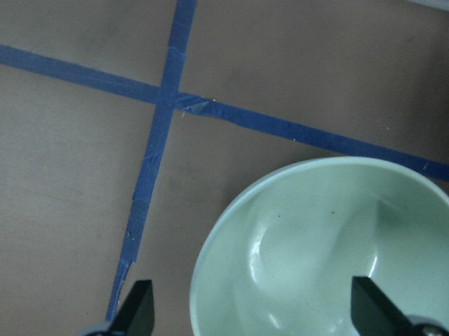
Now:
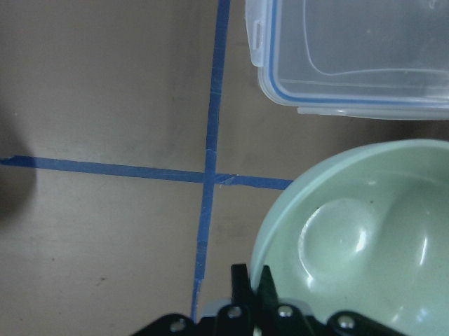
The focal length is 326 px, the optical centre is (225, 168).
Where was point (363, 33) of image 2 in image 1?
out of view
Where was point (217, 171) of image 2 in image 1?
[181, 89]
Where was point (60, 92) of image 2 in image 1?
out of view
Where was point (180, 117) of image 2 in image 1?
out of view
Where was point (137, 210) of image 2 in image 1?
[39, 131]
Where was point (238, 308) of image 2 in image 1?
on the gripper
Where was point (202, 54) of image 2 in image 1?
out of view
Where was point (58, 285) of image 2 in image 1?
out of view
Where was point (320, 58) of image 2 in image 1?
out of view
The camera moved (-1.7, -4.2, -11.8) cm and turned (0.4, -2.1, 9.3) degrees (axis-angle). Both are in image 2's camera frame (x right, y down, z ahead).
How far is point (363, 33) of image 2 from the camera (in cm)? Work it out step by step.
Match in image 1: out of view, so can't triangulate
Estimated depth ≈ 20.9 cm
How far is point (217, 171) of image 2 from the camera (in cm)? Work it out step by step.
Match in image 1: (181, 89)
Lens distortion: small
With the camera's turn undone = (181, 89) rotated by (-0.4, 2.1, -9.3) degrees = (181, 99)
Shift in y = 99 − 171 = -72 px
Pixels from centre = 99 − 168 = -69 px
Depth = (focal length × move down − pixels from centre × move ahead) / shift = (326 × (-4.2) − (-69) × (-11.8)) / (-72) = (-1369.2 − 814.2) / (-72) = -2183.4 / (-72) = 30.3 cm
